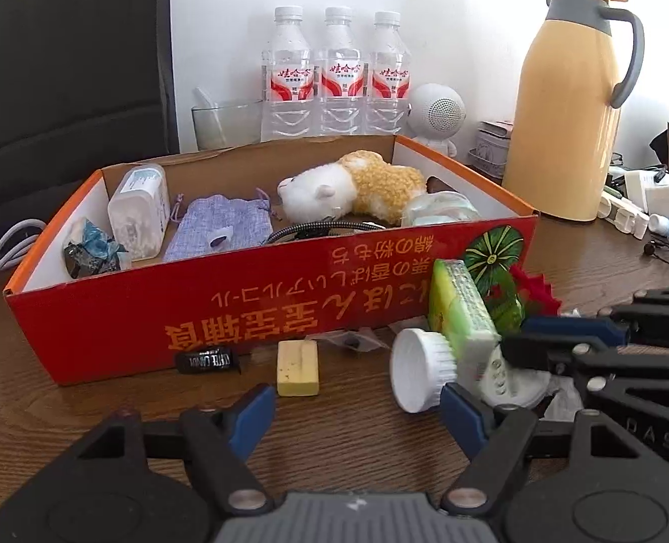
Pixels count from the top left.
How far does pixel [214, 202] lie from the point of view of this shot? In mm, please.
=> The depth is 360 mm.
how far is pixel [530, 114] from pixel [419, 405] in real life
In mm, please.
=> Looks like 390 mm.
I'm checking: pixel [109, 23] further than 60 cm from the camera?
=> Nope.
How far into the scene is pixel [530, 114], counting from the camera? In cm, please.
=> Roughly 38.4 cm.
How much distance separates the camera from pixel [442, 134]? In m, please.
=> It's roughly 0.471 m from the lens.
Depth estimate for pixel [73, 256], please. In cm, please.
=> Close to 21.8 cm.
